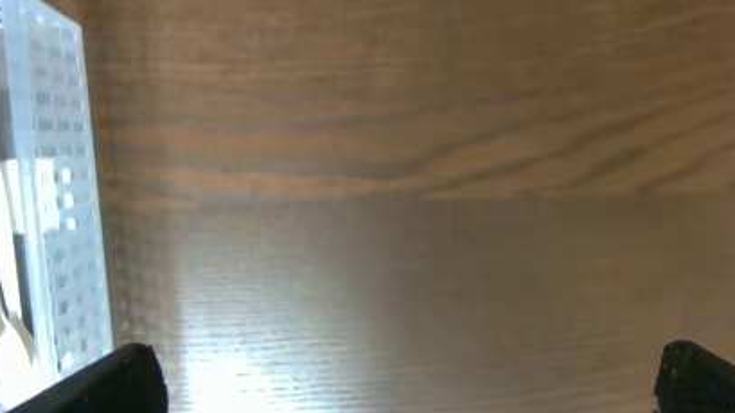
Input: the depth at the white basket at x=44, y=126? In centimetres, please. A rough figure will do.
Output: 30
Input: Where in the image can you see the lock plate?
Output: not in view
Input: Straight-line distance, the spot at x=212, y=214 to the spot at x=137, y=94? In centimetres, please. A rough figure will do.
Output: 9
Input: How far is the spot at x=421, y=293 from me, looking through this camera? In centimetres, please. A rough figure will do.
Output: 38
